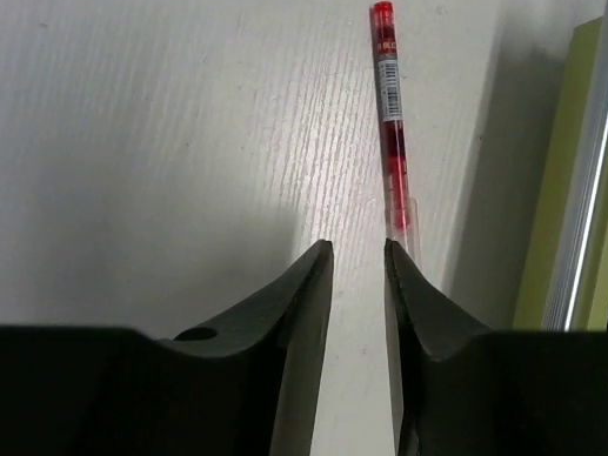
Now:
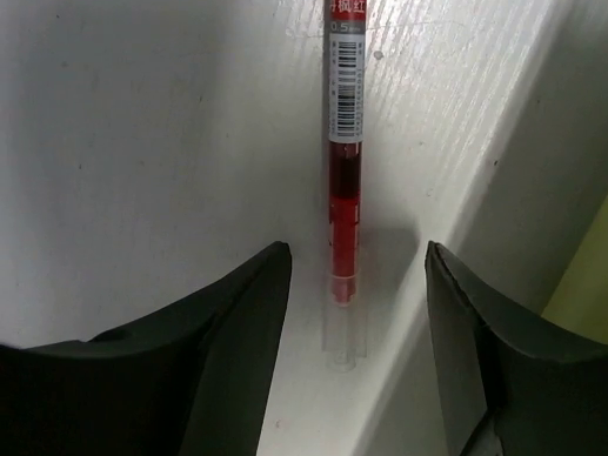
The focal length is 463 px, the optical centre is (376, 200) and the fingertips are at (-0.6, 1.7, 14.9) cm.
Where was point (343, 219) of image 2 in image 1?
[397, 170]
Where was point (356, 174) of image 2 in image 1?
[402, 141]
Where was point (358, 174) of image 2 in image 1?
[403, 141]
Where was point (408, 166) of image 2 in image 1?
[430, 140]
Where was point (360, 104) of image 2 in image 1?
[399, 98]
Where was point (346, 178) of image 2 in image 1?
[397, 141]
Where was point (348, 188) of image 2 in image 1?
[398, 150]
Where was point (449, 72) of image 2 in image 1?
[443, 83]
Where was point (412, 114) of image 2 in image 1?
[427, 108]
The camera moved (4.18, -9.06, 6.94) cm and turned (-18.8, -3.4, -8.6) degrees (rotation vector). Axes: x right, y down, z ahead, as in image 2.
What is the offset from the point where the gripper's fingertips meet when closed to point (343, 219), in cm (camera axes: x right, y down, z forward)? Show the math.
Same point in image 1: (397, 170)
Lens distortion: small
Corrected for the turn = (397, 170) rotated by (18.8, 3.4, 8.6) degrees = (444, 14)
Disparity in y = 14 − 219 = -205 px
Pixels from centre = 14 − 200 = -186 px
Depth = (focal length × move down − pixels from centre × move ahead) ÷ disparity = (463 × (-9.06) − (-186) × 6.94) ÷ (-205) = (-4194.78 − (-1290.84)) ÷ (-205) = -2903.94 ÷ (-205) = 14.2 cm
Right of the camera = (x − centre x) × depth ÷ focal length = (343 − 376) × 14.2 ÷ 463 = -1.0 cm
Down from the camera = (y − centre y) × depth ÷ focal length = (219 − 200) × 14.2 ÷ 463 = 0.6 cm
Offset = (right, down, depth) − fingertips = (-1.0, 0.6, 14.2) − (-0.6, 1.7, 14.9) = (-0.4, -1.1, -0.7) cm
Between the fingers? maybe
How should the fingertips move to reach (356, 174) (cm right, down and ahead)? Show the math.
Same point in image 1: (402, 141)
Lens distortion: small
Corrected for the turn = (402, 141) rotated by (18.8, 3.4, 8.6) degrees = (456, -19)
Disparity in y = -19 − 174 = -193 px
Pixels from centre = -19 − 200 = -219 px
Depth = (focal length × move down − pixels from centre × move ahead) ÷ disparity = (463 × (-9.06) − (-219) × 6.94) ÷ (-193) = (-4194.78 − (-1519.86)) ÷ (-193) = -2674.92 ÷ (-193) = 13.9 cm
Right of the camera = (x − centre x) × depth ÷ focal length = (356 − 376) × 13.9 ÷ 463 = -0.6 cm
Down from the camera = (y − centre y) × depth ÷ focal length = (174 − 200) × 13.9 ÷ 463 = -0.8 cm
Offset = (right, down, depth) − fingertips = (-0.6, -0.8, 13.9) − (-0.6, 1.7, 14.9) = (0.0, -2.5, -1.0) cm
Between the fingers? no
